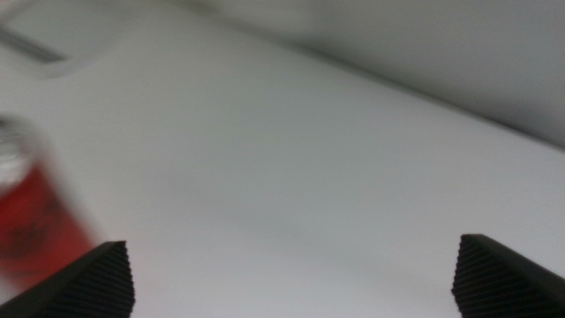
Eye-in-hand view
Prompt: what is distance of the spot at pixel x=101, y=268 to the camera
Measure in millimetres. Reply in plain English.
Response: Its depth is about 100 millimetres.

Prompt: Checking: how far is the spot at pixel x=454, y=202 from my camera right now, in millimetres? Reply in plain English.
Response: 354 millimetres.

Prompt: Is it the case that the spot at pixel x=303, y=67 lies farther from the camera than the spot at pixel x=14, y=304? Answer yes or no.
Response: Yes.

Prompt: How far off is the spot at pixel x=303, y=67 from the spot at pixel x=274, y=260, in millimetres? Reply in plain English.
Response: About 229 millimetres, straight-line.

Prompt: From where this photo was taken, how far away is the spot at pixel x=274, y=260, in millimetres? Reply in plain English.
Response: 314 millimetres, roughly.

Prompt: distance from camera to the spot at pixel x=500, y=48, in millimetres? Reply in plain English.
Response: Looks like 375 millimetres.

